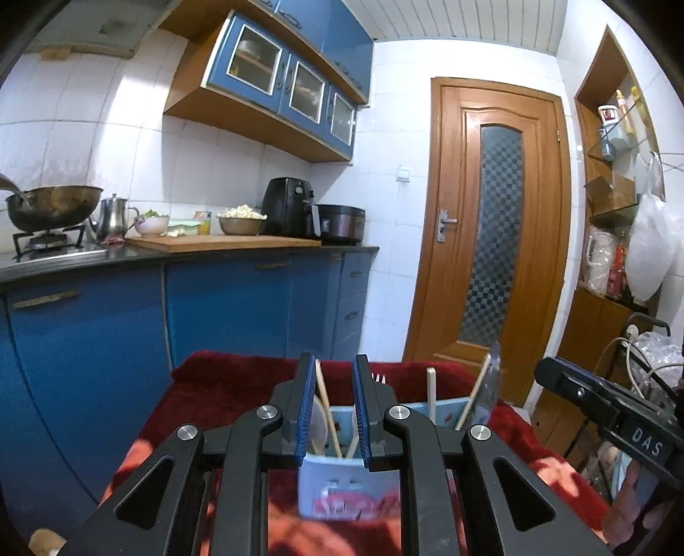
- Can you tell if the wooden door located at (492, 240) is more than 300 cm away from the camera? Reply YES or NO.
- NO
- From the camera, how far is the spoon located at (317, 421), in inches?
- 7.4 in
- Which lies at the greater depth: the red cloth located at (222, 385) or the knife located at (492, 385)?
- the red cloth
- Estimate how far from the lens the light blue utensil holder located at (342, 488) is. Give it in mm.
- 169 mm
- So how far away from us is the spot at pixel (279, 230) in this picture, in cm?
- 112.4 cm
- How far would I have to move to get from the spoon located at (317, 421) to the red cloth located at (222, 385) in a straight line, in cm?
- 26.1 cm
